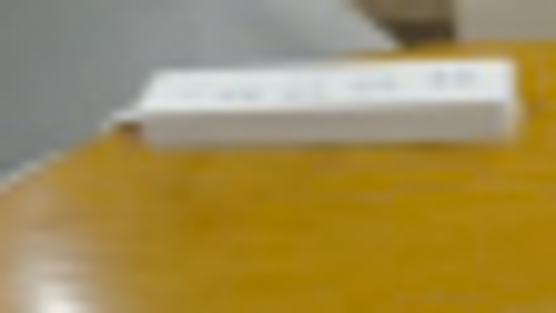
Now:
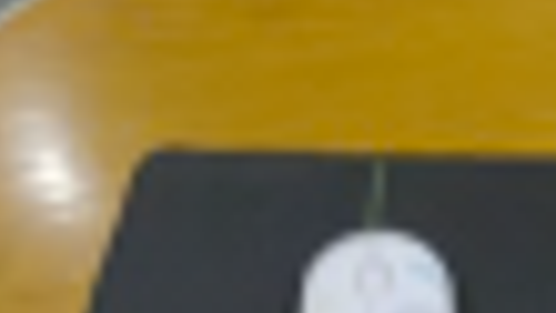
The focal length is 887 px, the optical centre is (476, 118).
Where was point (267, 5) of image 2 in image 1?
[197, 217]
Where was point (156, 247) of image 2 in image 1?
out of view
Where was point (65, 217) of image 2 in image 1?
out of view
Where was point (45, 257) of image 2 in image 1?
out of view
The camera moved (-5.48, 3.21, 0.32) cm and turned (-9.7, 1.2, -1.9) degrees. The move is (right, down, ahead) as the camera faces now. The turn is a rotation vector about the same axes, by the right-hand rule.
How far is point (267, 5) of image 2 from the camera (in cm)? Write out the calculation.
Match in image 1: (197, 217)
Lens distortion: too large to triangulate
Depth ~ 49.7 cm
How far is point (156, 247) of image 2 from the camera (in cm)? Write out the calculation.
Match in image 1: out of view, so can't triangulate
Depth ~ 37.7 cm
